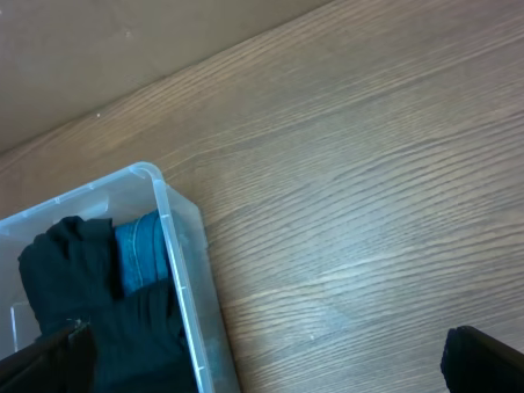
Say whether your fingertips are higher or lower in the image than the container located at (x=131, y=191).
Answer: lower
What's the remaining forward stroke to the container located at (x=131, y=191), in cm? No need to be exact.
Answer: ~36 centimeters
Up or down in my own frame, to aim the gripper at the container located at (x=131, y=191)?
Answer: down
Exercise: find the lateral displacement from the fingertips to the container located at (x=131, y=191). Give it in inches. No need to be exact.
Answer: 7 inches to the left
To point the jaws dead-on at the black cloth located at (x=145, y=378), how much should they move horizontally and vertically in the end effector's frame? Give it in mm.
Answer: 137 millimeters to the left, 270 millimeters down
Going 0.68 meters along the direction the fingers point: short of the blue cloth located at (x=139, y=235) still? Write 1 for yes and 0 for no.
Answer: 0
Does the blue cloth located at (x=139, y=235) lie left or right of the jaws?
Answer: left
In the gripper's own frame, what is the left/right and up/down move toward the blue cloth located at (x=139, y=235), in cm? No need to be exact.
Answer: 17 centimeters to the left, 16 centimeters down
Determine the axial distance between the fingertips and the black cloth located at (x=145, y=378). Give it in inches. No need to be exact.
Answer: ~9 inches
